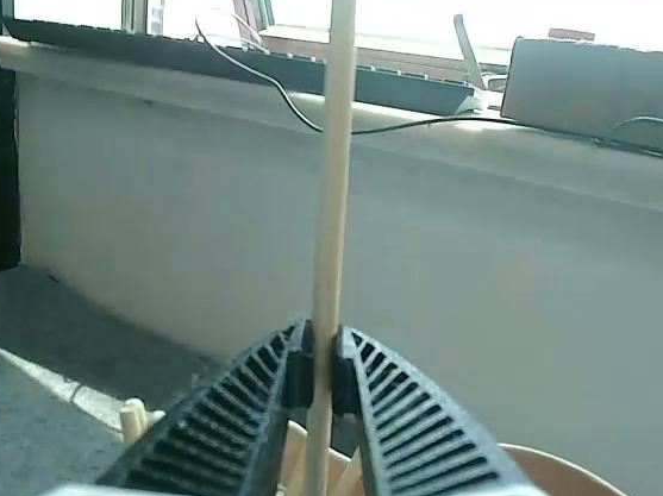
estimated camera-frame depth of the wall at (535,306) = 38.6 centimetres
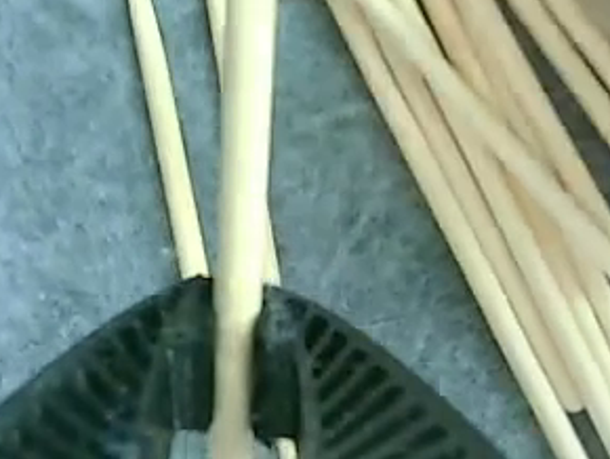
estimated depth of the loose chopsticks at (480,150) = 19.9 centimetres
